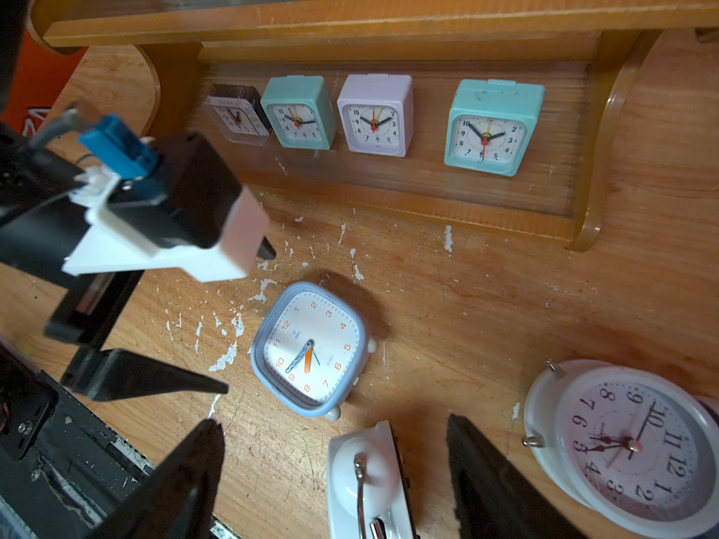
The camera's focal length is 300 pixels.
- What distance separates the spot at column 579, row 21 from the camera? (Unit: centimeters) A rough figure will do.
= 14
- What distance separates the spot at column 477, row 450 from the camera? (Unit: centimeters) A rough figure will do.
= 8
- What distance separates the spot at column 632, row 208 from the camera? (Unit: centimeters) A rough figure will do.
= 27
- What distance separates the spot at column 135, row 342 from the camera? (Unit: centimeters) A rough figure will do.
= 33
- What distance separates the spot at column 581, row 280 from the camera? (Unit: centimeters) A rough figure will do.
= 26
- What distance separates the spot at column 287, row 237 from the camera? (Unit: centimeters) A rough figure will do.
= 33
